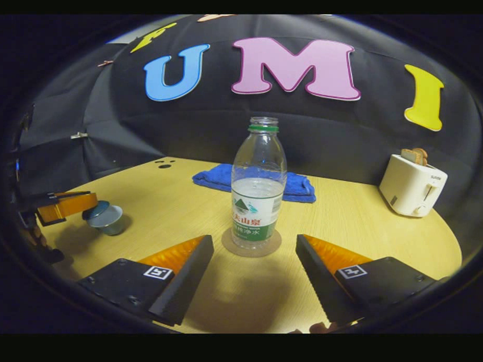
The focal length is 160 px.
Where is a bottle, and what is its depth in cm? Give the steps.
Position in the image: (259, 165)
Edges: (231, 183), (285, 183)
Size in pixels = 285 − 231 = 54 px
True size ≈ 6.1 cm
Depth = focal length × true size / size in pixels = 160 × 6.1 / 54 = 18.1 cm
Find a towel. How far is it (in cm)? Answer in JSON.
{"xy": [213, 178], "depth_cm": 42.9}
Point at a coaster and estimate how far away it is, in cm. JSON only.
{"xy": [250, 253], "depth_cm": 21.0}
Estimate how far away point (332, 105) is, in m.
0.36
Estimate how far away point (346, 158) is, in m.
0.46
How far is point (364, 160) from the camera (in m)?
0.43
